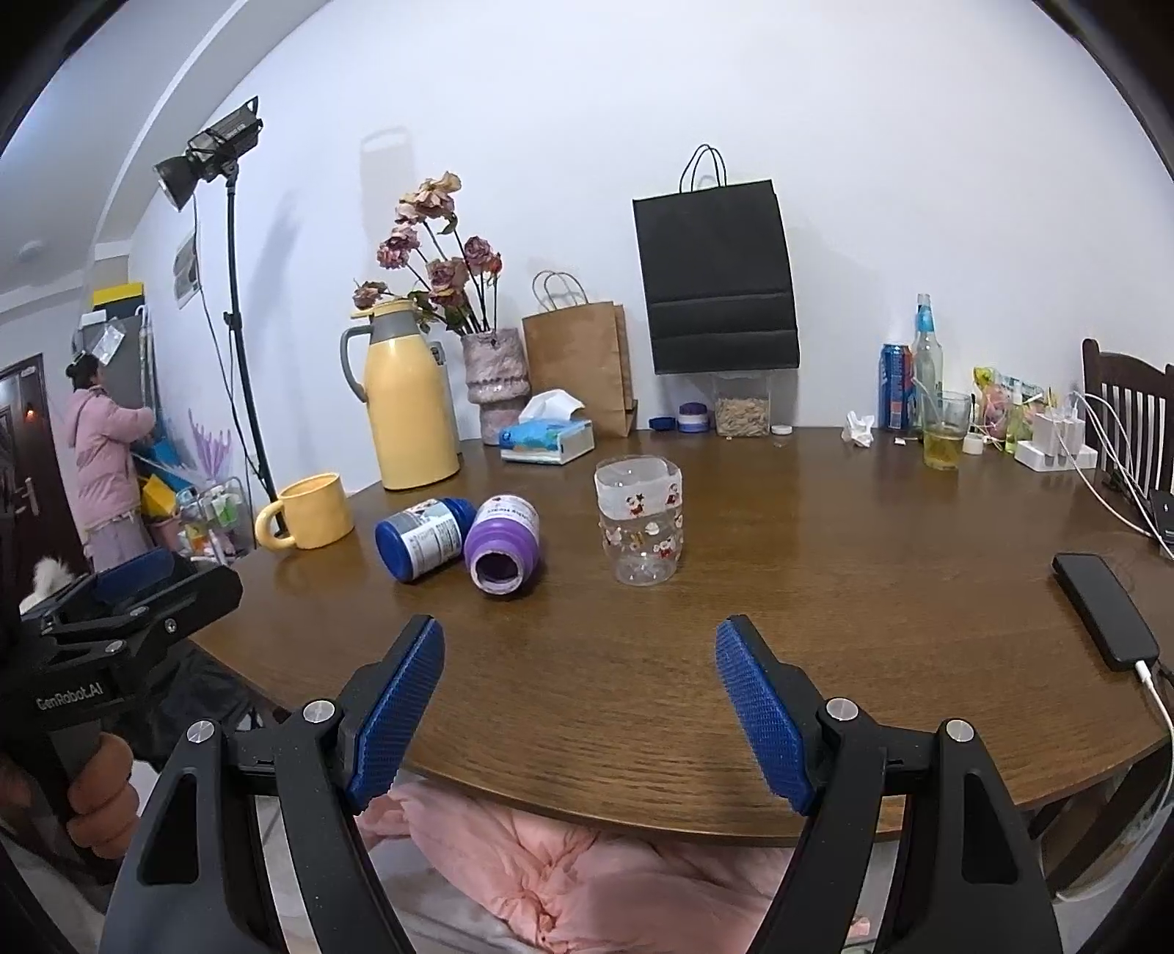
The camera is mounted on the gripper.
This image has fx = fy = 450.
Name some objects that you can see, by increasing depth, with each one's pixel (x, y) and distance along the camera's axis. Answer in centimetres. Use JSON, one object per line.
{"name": "clear plastic cup", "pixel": [640, 498], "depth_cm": 32.6}
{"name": "purple bottle", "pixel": [501, 547], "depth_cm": 34.3}
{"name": "blue bottle", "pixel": [412, 542], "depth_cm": 38.6}
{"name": "clear plastic cup", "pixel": [947, 417], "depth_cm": 50.2}
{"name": "yellow mug", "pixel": [315, 510], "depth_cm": 50.5}
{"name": "clear glass bottle", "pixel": [927, 357], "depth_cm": 62.2}
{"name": "blue drink can", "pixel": [895, 362], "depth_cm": 65.0}
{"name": "black paper bag", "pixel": [717, 284], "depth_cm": 65.3}
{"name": "yellow thermos jug", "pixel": [406, 395], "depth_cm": 66.0}
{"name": "tissue pack", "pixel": [541, 440], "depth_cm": 72.2}
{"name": "brown paper bag", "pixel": [580, 348], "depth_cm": 84.2}
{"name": "flower vase", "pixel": [497, 381], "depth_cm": 87.1}

